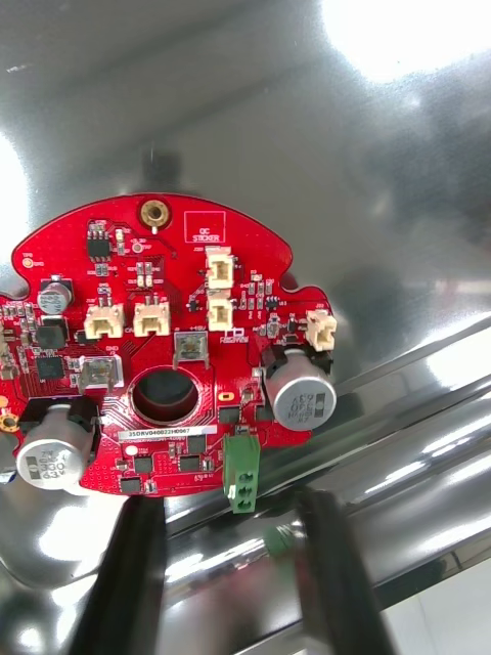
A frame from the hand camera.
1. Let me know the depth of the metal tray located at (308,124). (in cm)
10.5 centimetres.
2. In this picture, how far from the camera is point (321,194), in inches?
4.4 inches.
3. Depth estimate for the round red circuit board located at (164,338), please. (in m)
0.101 metres.
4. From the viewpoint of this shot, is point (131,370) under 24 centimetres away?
Yep.
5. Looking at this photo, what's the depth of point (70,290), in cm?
9.2 centimetres.
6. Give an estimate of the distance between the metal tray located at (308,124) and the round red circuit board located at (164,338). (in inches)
2.7 inches.
